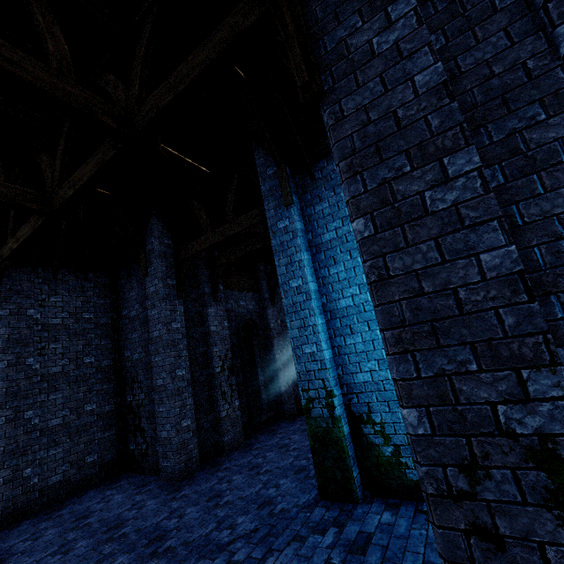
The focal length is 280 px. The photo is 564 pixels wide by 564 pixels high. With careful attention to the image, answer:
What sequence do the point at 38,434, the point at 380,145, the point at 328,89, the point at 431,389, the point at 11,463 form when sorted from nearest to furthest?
the point at 431,389 < the point at 380,145 < the point at 328,89 < the point at 11,463 < the point at 38,434

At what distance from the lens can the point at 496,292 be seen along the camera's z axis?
1871mm

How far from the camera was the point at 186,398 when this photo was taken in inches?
345

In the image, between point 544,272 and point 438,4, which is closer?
point 544,272

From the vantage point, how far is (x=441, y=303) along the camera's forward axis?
203cm

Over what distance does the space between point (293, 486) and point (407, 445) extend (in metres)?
2.90

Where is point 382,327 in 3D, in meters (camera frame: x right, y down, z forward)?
(0.81, 0.36, 2.25)

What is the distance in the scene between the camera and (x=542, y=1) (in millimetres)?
2242

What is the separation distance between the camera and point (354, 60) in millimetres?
2600

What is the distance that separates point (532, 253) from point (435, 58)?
1699 millimetres

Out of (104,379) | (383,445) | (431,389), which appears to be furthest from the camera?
(104,379)

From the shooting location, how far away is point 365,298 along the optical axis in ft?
19.1

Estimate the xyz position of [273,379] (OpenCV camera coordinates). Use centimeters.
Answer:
(-39, 453, 1313)

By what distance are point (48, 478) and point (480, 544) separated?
10.9m

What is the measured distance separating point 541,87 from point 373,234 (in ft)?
5.73

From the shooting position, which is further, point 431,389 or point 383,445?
point 383,445

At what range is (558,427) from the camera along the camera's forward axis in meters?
1.65

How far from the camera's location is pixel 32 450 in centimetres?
798

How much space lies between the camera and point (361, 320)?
19.1 feet

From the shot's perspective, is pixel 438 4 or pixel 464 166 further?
pixel 438 4

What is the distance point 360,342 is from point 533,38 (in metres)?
4.77

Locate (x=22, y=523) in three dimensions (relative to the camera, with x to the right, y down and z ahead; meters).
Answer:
(-6.64, 6.16, 7.21)

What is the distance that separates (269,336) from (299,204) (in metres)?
8.09
